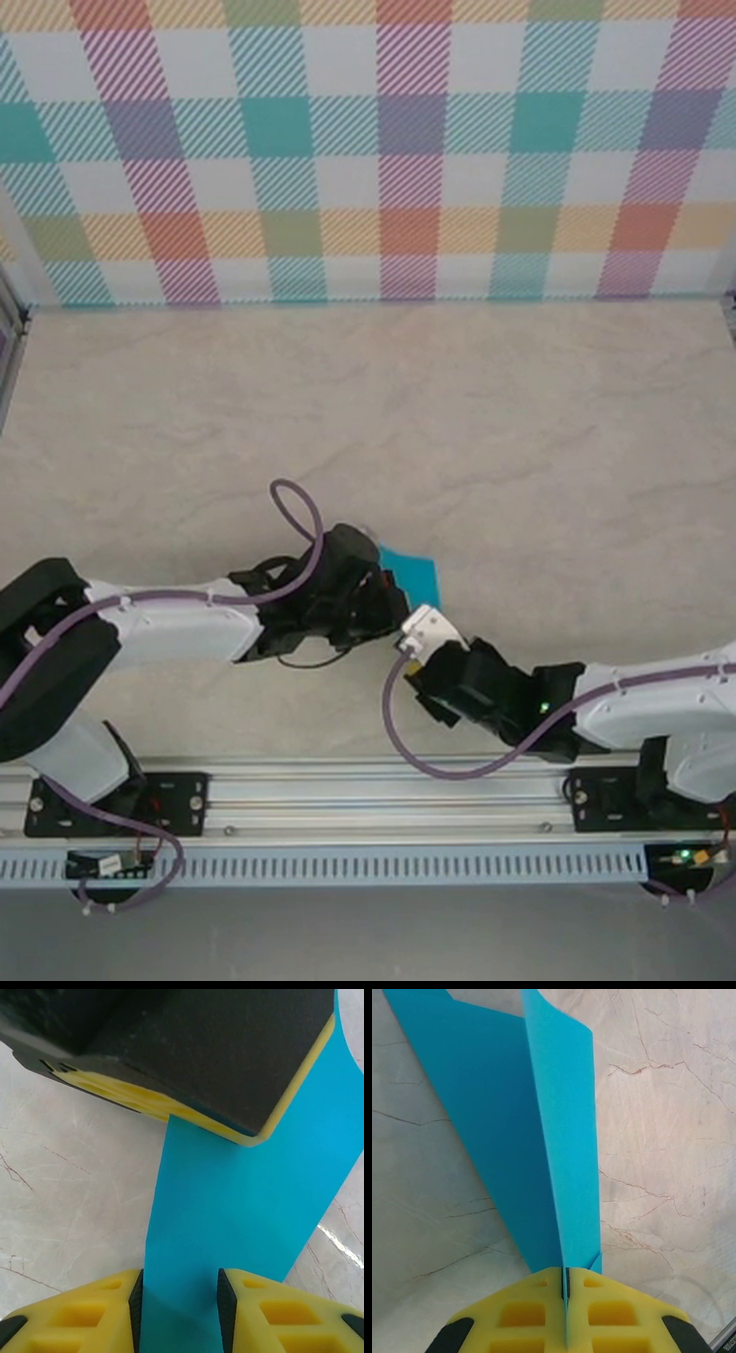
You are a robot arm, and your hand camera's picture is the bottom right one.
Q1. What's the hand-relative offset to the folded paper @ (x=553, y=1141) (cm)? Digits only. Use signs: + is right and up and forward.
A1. (+0, +3, +5)

